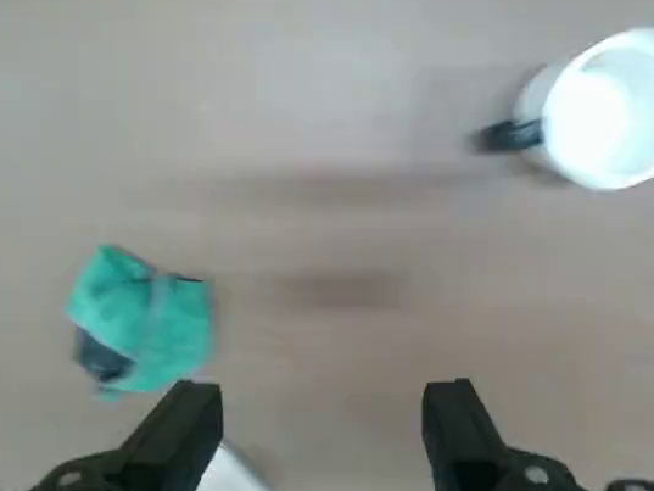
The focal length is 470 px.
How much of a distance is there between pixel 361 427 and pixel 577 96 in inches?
13.52

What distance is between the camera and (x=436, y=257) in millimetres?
402

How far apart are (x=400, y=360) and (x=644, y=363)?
0.747 feet

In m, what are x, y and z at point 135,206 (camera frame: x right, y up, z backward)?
(-0.160, 0.033, -0.405)

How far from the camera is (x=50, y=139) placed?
0.395 m

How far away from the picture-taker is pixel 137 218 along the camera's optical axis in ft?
1.338

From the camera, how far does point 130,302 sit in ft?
1.368

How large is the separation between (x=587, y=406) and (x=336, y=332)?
0.249 m

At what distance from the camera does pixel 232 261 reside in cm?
41.3

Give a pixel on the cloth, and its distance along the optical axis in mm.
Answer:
(139, 321), 417 mm

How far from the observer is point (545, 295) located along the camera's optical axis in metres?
0.405

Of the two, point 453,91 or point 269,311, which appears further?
point 269,311

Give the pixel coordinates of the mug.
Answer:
(620, 109)

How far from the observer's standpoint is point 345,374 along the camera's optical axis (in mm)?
435

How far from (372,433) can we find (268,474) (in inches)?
4.40

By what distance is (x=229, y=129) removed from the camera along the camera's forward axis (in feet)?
1.262

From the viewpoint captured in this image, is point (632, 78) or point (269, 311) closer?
point (632, 78)

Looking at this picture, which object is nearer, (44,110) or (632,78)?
(632,78)

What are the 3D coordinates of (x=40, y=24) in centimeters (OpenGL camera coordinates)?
(-22.0, 17.0, -37.3)
